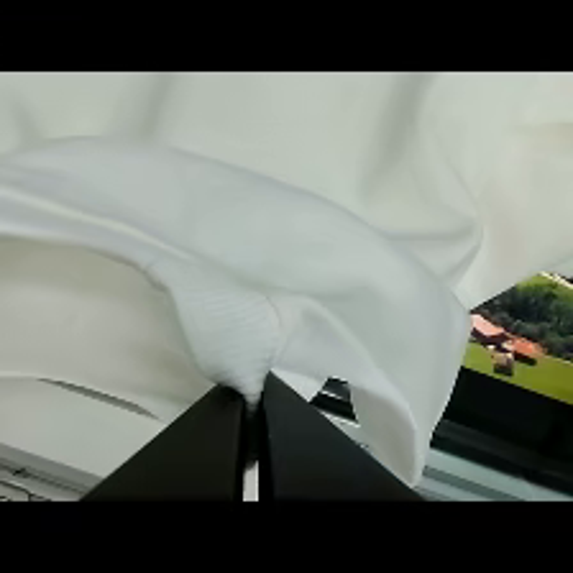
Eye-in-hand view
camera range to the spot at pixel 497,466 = 447mm
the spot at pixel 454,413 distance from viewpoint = 443mm
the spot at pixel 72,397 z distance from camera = 448mm
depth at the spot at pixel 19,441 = 458mm
